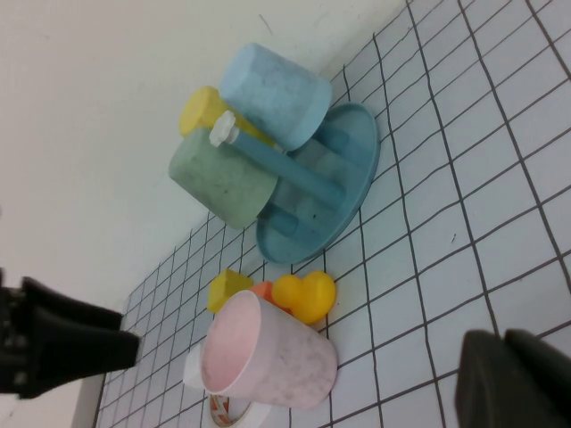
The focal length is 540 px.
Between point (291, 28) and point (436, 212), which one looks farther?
point (291, 28)

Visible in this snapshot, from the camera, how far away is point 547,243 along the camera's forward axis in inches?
11.34

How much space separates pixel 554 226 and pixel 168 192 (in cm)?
46.1

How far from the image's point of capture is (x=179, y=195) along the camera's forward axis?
657 mm

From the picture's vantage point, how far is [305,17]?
1.691 ft

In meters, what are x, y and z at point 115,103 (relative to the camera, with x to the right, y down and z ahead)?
(-0.169, -0.122, 0.564)

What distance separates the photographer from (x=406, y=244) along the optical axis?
370 millimetres

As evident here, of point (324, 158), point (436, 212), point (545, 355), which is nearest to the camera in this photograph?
point (545, 355)

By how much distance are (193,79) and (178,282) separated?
247 mm

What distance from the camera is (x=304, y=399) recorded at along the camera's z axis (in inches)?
14.34

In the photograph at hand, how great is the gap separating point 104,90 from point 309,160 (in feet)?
0.729

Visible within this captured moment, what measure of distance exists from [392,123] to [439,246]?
13.6 centimetres

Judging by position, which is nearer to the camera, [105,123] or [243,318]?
[243,318]

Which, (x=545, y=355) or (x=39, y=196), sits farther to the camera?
(x=39, y=196)

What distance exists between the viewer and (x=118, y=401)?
0.653 m

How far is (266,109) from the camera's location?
420mm

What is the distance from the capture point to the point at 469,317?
0.307 metres

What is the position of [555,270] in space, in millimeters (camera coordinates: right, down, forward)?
(142, 26, 278)

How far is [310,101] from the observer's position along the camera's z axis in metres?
0.430

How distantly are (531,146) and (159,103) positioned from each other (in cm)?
37.6

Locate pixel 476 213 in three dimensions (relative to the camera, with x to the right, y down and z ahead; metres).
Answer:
(0.122, -0.004, 0.334)

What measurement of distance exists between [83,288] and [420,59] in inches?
21.90

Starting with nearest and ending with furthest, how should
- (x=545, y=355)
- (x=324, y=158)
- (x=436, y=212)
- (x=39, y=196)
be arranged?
(x=545, y=355) < (x=436, y=212) < (x=324, y=158) < (x=39, y=196)
